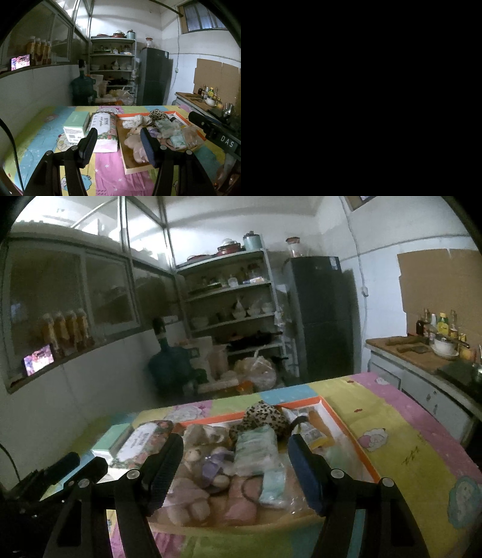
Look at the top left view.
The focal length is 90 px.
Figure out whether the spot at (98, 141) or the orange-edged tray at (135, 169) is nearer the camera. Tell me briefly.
The orange-edged tray at (135, 169) is closest.
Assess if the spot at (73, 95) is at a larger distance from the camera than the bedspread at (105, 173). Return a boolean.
true
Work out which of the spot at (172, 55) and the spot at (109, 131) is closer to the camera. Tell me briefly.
The spot at (109, 131) is closer to the camera.
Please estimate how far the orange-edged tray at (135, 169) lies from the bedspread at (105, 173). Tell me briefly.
About 70 mm.
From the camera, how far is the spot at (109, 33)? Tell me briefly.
Depth: 1789 mm.
